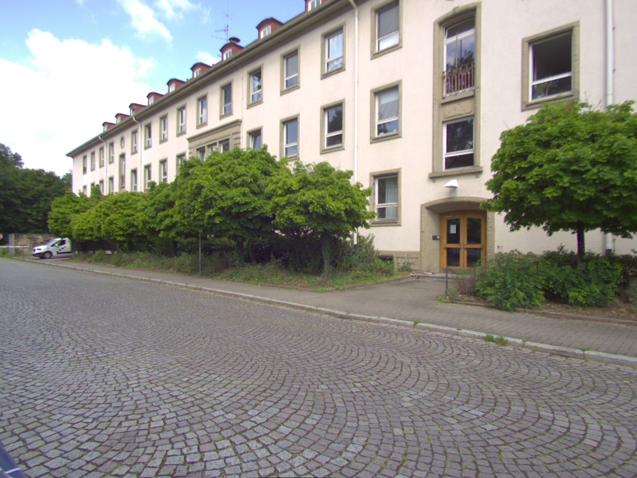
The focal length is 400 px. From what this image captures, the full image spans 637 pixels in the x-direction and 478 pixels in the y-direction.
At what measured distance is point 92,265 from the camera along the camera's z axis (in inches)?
1020

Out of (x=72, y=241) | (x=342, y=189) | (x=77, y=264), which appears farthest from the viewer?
(x=72, y=241)

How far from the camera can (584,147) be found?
758 cm

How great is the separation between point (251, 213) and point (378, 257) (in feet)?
18.2

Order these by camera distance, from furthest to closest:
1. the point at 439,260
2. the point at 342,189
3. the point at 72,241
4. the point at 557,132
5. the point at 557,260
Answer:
the point at 72,241, the point at 439,260, the point at 342,189, the point at 557,260, the point at 557,132

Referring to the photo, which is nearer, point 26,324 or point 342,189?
point 26,324

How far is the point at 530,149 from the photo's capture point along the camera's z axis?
27.7 feet

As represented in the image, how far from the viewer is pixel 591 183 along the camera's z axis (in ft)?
24.7

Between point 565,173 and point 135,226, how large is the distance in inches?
849

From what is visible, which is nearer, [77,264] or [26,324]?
[26,324]

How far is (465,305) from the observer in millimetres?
9472

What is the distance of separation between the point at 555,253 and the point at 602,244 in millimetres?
1339

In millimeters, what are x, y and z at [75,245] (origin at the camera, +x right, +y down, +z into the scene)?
(-20325, 576, 32059)

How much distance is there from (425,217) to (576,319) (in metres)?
7.69

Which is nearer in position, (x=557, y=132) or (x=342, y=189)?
(x=557, y=132)

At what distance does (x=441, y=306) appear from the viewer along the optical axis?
9.28 m

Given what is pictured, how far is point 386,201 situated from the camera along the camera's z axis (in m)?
19.4

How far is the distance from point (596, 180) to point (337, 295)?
625cm

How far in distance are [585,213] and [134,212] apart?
861 inches

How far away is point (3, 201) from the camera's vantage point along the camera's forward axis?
245 ft

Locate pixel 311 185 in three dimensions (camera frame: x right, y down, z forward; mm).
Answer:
(-220, -1591, 12140)

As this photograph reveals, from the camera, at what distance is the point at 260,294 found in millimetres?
11675

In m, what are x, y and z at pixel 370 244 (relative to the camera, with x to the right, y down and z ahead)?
(2.19, 0.24, 16.92)
